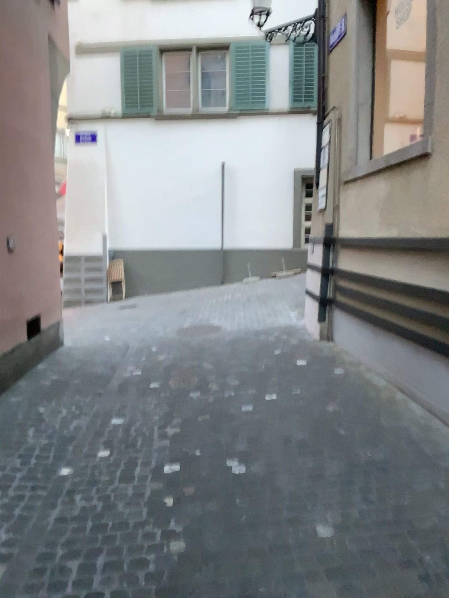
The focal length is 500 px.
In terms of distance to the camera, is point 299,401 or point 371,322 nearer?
point 299,401

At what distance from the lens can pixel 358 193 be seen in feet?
16.4

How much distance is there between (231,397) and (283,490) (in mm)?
1714

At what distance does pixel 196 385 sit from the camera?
16.0 feet

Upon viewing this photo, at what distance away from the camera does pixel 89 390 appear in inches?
190

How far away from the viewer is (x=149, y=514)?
8.77 ft

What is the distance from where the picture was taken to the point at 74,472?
10.5 ft

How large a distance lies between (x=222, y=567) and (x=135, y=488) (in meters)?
0.91

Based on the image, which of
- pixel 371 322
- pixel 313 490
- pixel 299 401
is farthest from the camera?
pixel 371 322

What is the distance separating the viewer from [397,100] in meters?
4.04

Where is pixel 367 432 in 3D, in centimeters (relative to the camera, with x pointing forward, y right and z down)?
(354, 102, 99)

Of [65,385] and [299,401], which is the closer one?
[299,401]

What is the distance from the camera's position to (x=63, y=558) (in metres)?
2.34

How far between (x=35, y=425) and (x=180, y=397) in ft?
4.14

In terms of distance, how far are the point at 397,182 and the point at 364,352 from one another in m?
1.72

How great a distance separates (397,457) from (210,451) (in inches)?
47.9

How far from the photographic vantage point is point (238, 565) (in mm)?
2223

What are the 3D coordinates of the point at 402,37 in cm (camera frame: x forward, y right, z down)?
(389, 139, -199)

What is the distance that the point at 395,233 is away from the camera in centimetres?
416

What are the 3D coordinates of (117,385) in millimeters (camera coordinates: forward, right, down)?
(4957, -1056, 922)

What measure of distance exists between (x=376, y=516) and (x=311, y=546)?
0.43m

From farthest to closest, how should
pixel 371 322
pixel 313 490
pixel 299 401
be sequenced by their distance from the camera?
pixel 371 322 → pixel 299 401 → pixel 313 490
